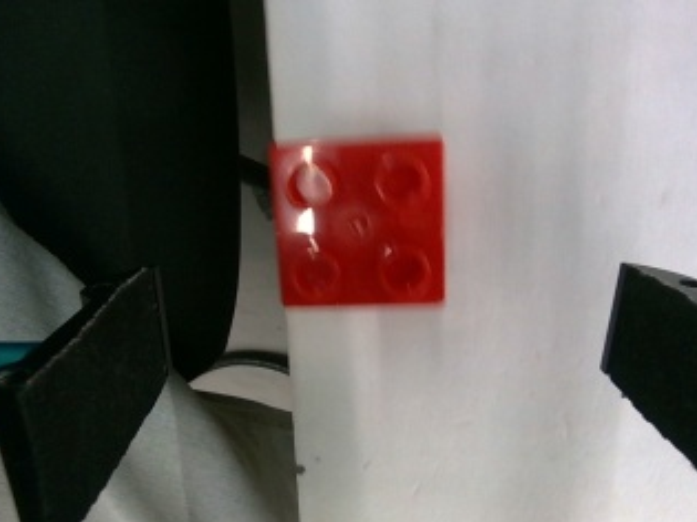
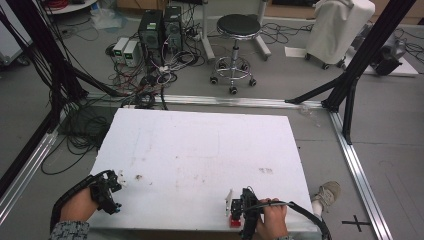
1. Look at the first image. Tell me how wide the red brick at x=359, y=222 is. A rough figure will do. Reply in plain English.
Somewhere near 3cm.
